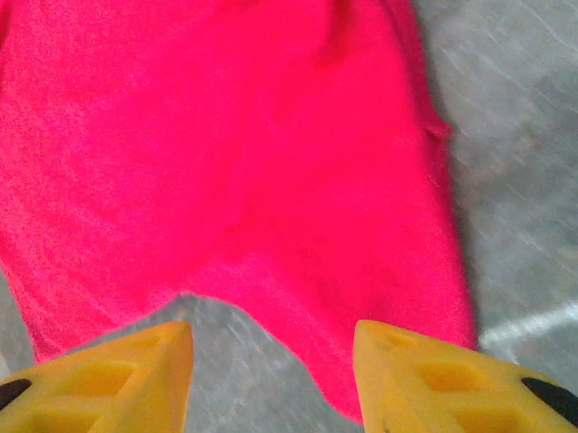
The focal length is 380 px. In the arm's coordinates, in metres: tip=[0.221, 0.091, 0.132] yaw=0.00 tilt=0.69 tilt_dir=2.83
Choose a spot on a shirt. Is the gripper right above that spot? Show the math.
Shirt: at (199, 140)
Spot straight below the gripper: (420, 220)
Error right in the picture ≈ -0.148 m
Error up in the picture ≈ 0.028 m
Picture right, in the arm's axes = (cos(yaw), sin(yaw)) = (cos(0.00), sin(0.00)) = (1.000, 0.000)
Picture up, in the arm's axes = (-sin(yaw), cos(yaw)) = (0.000, 1.000)
Move = error right × picture right + error up × picture up = -0.148 × (1.000, 0.000) + 0.028 × (0.000, 1.000) = (-0.148, 0.028) m
Target = tip + move = (0.221, 0.091) + (-0.148, 0.028) = (0.073, 0.119) m
Length of the move = √((-0.148)² + 0.028²) = 0.151 m
Lined up (within 0.02 m)? 0.151 ≥ 0.02, so no
